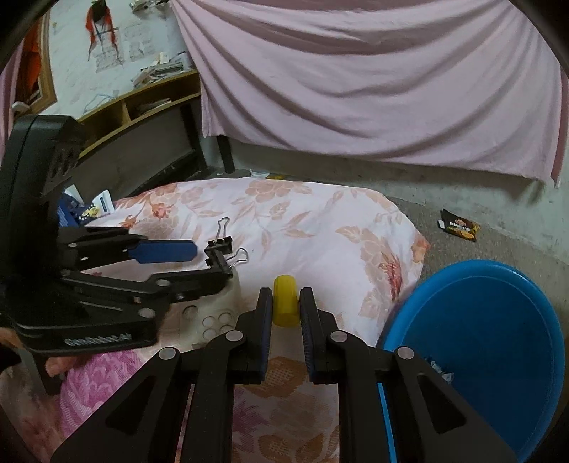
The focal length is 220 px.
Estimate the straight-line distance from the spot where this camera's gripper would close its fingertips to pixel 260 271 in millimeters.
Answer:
41

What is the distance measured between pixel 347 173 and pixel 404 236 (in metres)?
0.898

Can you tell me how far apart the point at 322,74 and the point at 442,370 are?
100.0 cm

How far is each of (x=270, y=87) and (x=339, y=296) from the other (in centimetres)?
93.7

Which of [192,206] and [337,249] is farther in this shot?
[192,206]

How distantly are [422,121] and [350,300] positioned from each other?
0.819m

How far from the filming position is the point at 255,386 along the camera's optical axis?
97mm

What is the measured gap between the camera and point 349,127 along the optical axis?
0.764 meters

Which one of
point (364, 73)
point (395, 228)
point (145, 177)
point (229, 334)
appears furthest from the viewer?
point (145, 177)

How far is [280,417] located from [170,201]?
0.892ft

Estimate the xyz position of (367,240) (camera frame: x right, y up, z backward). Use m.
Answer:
(0.071, -0.003, -0.172)

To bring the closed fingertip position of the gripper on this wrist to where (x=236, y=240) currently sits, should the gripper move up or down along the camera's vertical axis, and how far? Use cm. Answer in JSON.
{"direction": "up", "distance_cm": 3.4}

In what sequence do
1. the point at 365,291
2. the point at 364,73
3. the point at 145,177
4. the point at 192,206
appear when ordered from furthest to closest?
the point at 145,177 → the point at 364,73 → the point at 192,206 → the point at 365,291

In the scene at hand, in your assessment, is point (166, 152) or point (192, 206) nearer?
point (192, 206)

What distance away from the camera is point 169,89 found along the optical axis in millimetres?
839

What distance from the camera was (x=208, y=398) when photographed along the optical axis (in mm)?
48

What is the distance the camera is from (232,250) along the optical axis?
0.630 ft

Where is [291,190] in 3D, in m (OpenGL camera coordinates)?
(0.009, 0.048, -0.221)

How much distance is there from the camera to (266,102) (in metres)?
0.841

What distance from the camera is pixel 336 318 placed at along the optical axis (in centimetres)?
12.5

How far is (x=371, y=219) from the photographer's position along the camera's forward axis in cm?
19.3

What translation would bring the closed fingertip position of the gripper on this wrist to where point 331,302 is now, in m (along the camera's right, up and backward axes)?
(0.030, -0.005, -0.004)

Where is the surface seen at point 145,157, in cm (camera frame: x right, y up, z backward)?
(-84.0, 48.8, -109.0)

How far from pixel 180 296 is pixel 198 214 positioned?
0.144 metres

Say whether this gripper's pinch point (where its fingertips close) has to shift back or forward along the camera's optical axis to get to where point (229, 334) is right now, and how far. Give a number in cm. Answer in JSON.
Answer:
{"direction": "back", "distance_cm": 5.3}

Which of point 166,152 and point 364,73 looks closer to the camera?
point 364,73

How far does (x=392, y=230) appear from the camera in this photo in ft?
0.673
